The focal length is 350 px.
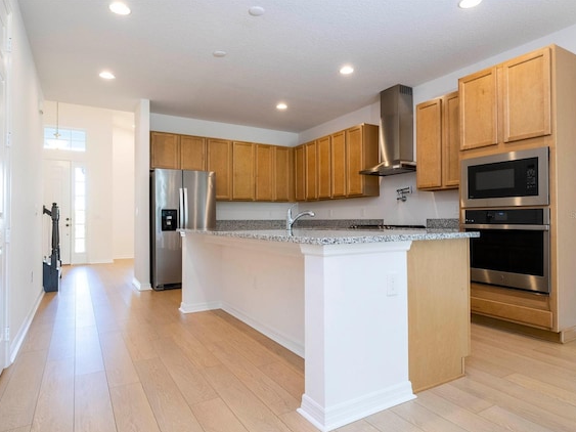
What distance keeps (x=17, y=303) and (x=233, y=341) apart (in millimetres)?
1770

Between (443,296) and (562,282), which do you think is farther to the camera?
(562,282)

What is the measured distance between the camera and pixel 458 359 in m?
2.24

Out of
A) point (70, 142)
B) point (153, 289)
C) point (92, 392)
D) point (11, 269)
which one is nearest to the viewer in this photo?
point (92, 392)

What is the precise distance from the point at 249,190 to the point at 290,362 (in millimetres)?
4023

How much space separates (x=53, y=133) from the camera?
7.34 m

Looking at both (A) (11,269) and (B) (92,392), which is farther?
(A) (11,269)

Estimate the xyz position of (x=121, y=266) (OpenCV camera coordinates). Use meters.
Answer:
(-3.53, 1.07, 7.37)

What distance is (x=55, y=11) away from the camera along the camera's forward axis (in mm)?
2760

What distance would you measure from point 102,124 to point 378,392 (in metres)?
8.13

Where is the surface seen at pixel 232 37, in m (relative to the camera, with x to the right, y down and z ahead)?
(-0.51, -1.63, 3.20)

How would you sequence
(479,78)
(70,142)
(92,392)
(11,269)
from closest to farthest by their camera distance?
(92,392) < (11,269) < (479,78) < (70,142)

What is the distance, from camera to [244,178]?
19.9 feet

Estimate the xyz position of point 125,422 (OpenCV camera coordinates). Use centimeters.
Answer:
(-79, 100, 170)

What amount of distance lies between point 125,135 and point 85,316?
646 centimetres

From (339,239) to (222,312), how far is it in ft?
7.91

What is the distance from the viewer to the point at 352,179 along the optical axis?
5.22 meters

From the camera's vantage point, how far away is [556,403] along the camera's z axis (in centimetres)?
191

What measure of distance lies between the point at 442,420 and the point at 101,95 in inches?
202

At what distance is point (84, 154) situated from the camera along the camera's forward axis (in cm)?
766

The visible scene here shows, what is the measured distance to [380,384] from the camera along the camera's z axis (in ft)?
6.19

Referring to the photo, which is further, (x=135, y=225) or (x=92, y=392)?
(x=135, y=225)

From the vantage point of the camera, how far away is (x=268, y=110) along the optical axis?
5.40 meters
